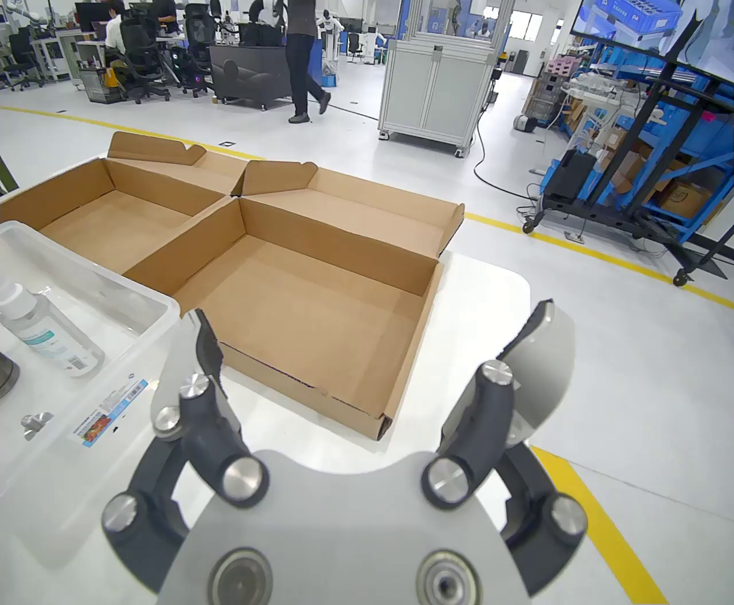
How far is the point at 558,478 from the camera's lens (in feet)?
2.450

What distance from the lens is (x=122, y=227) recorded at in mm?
456

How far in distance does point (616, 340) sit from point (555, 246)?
684 millimetres

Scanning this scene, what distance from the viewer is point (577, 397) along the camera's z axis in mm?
924

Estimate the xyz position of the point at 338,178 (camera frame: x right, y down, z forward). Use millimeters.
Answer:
(-36, -237, 588)

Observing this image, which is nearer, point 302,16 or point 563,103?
point 302,16

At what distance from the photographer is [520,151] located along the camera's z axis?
2766mm

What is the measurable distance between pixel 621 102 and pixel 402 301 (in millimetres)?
2228

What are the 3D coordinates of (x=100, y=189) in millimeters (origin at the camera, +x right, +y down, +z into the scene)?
(-490, -192, 507)

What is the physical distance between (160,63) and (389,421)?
5008mm

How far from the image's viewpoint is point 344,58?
17.165 feet

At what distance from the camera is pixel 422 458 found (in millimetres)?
61

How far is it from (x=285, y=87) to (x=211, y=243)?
368.8 cm

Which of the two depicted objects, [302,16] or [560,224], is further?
[302,16]

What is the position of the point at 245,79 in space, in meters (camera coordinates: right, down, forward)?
(-1.205, -2.323, 2.960)

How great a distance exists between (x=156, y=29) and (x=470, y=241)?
4458 mm

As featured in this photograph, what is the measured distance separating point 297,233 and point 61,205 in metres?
0.438

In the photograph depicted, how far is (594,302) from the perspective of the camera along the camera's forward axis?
4.149 ft

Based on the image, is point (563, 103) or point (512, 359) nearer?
point (512, 359)

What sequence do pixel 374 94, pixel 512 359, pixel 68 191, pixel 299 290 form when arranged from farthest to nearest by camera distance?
pixel 374 94 > pixel 68 191 > pixel 299 290 > pixel 512 359

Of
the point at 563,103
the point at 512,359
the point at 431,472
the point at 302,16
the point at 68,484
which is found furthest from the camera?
the point at 563,103

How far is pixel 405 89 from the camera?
2251mm

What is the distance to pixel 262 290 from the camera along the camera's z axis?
14.96 inches
